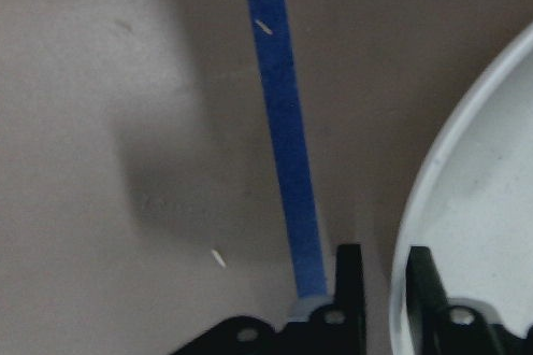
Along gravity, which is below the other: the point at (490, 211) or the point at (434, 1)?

The point at (434, 1).

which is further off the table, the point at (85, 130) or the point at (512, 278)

The point at (512, 278).

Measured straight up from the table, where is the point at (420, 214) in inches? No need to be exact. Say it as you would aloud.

One inch.

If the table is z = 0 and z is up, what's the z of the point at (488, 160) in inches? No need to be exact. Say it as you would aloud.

One inch.

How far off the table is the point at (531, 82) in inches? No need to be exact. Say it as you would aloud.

One inch.

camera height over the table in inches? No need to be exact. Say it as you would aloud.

Six inches.

